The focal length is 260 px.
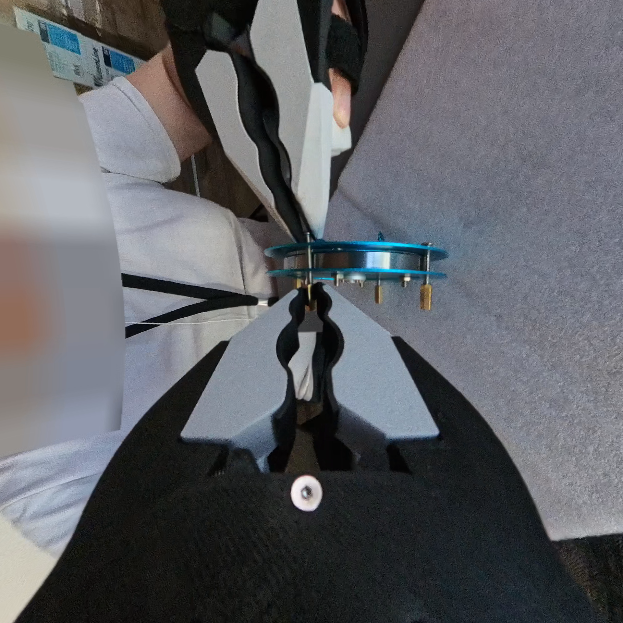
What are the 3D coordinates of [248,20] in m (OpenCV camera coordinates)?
(-0.030, -0.141, 0.126)

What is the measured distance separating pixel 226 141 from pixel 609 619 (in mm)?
1273

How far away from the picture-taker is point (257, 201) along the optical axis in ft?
5.365

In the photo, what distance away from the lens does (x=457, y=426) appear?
6.6 centimetres

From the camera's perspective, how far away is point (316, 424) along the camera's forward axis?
47.4cm

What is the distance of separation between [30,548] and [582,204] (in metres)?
1.146

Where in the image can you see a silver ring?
(357, 261)

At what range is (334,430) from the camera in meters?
0.074

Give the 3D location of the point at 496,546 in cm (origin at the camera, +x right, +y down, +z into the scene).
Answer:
(3.1, 3.9, 4.3)

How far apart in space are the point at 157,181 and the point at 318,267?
1.211ft

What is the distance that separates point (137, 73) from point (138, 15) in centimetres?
317.3

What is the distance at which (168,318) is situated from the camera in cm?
31.8

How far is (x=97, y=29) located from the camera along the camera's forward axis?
6.636 ft

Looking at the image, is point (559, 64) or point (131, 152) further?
point (131, 152)

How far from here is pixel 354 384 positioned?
0.255 feet

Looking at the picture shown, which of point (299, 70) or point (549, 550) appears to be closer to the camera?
point (549, 550)

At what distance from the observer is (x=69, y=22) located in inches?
75.73

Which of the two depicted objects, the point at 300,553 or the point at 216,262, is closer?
the point at 300,553
